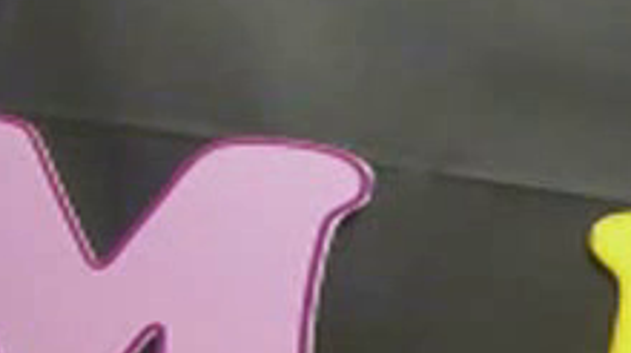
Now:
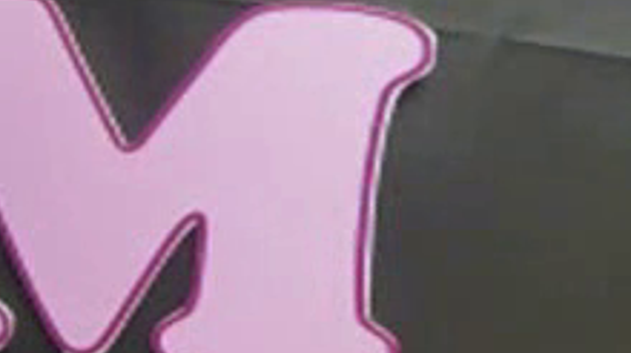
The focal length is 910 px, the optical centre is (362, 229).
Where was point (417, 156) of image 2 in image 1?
[353, 278]
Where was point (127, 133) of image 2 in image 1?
[97, 251]
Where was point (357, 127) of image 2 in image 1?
[300, 252]
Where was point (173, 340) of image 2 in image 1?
out of view
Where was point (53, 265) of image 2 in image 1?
out of view
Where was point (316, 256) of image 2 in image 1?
out of view
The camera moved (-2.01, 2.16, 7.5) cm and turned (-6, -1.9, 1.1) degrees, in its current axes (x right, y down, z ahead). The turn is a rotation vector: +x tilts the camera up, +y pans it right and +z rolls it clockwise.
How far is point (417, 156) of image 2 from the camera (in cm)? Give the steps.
Match in image 1: (353, 278)
Lens distortion: too large to triangulate
Estimated depth ≈ 60.5 cm
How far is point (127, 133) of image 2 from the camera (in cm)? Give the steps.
Match in image 1: (97, 251)
Lens distortion: too large to triangulate
Estimated depth ≈ 58.9 cm
